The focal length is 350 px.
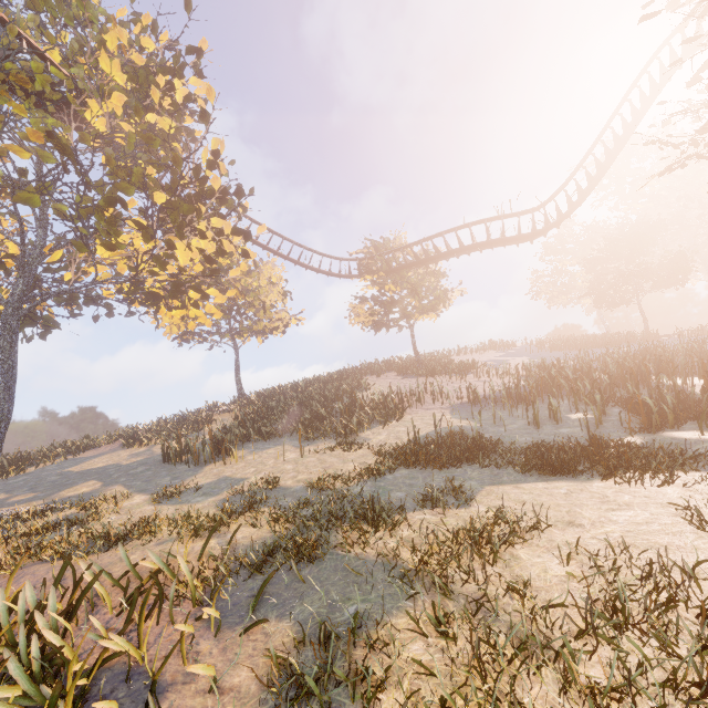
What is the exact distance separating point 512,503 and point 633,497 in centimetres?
203

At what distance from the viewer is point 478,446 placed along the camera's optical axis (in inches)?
417

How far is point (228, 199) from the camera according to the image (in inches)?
527

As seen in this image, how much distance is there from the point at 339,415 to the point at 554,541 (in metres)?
14.8

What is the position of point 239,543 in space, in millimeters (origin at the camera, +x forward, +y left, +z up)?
(6875, 2224, -3685)

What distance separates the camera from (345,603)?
15.1 ft

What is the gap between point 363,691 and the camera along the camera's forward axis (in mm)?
3275

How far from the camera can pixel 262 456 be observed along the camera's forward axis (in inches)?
555

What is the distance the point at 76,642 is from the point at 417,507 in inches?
223

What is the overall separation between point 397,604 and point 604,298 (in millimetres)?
42361

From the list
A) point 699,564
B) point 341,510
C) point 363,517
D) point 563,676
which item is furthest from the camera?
point 341,510

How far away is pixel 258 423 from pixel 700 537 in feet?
57.3

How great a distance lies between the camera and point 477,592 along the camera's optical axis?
447cm

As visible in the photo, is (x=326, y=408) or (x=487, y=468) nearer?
(x=487, y=468)

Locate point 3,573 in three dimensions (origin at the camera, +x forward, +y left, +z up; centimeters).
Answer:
(688, 680, -426)

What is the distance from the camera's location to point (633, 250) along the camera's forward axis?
3422 centimetres

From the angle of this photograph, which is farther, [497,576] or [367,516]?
[367,516]

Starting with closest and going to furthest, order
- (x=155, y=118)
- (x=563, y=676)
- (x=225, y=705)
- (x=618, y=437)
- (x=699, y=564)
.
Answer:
(x=563, y=676), (x=225, y=705), (x=699, y=564), (x=618, y=437), (x=155, y=118)

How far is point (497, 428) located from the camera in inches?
493

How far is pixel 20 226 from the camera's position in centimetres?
1158

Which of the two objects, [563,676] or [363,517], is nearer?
[563,676]

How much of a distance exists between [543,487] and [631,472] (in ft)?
5.38

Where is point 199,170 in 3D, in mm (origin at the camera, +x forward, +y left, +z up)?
(12633, 5507, 6534)
